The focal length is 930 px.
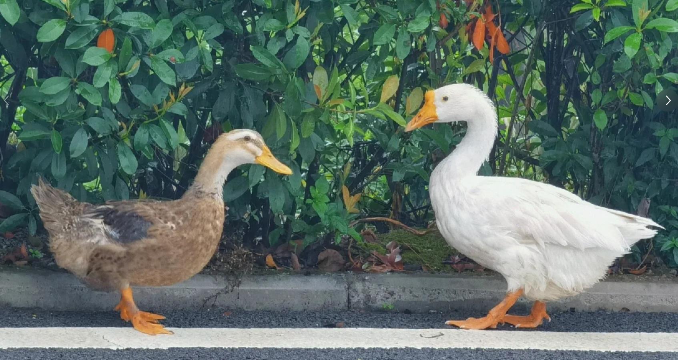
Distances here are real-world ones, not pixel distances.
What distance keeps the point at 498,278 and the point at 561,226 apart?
702 mm

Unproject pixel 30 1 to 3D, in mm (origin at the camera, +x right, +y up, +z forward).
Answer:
(-1537, 889, 4637)

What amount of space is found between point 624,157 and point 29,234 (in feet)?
12.1

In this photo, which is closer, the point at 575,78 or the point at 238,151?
the point at 238,151

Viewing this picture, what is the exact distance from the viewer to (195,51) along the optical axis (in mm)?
4617

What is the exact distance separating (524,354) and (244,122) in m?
1.92

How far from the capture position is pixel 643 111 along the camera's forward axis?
18.9 feet

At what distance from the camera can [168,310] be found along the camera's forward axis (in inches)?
199

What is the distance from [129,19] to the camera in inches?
172

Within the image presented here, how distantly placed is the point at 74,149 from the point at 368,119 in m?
1.70

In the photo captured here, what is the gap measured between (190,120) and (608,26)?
2.40 m

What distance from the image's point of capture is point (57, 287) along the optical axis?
499 cm

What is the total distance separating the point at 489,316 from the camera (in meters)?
4.85

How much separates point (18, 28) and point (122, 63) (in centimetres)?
85

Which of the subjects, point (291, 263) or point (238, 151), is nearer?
point (238, 151)

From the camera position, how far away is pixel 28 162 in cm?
519

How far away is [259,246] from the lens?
18.7ft

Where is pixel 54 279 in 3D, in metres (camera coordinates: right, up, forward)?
(-1.53, -0.54, 5.00)

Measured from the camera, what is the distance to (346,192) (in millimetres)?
5488

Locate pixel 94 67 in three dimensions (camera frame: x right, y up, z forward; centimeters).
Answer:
(-131, 61, 498)
